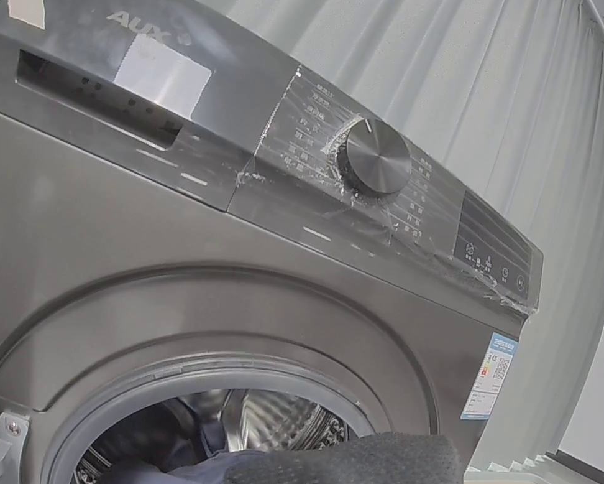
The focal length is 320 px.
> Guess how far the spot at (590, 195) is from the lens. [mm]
about 1396 mm
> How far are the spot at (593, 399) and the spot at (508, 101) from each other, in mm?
about 2070 mm
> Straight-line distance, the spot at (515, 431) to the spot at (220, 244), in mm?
about 1887 mm
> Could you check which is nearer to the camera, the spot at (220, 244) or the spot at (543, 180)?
the spot at (220, 244)
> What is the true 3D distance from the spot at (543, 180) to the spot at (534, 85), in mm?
about 453 mm
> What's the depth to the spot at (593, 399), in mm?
about 1443 mm
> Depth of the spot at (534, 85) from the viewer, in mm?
about 1147 mm
